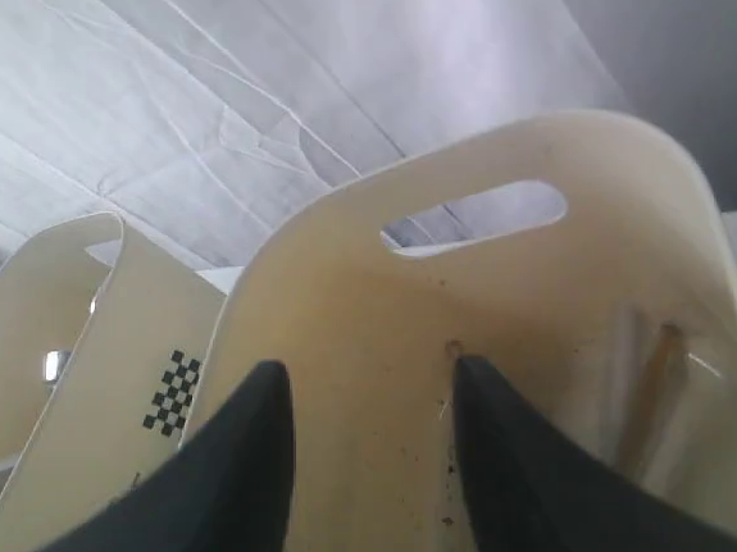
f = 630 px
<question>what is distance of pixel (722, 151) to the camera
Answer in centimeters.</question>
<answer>39.1 cm</answer>
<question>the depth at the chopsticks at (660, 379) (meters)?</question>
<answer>0.297 m</answer>
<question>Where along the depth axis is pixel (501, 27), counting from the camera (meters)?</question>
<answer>0.355 m</answer>
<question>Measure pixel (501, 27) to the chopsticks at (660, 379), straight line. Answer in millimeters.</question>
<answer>205 mm</answer>
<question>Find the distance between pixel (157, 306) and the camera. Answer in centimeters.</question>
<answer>41.0 cm</answer>
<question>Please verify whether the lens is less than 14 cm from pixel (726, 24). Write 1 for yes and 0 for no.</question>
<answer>0</answer>
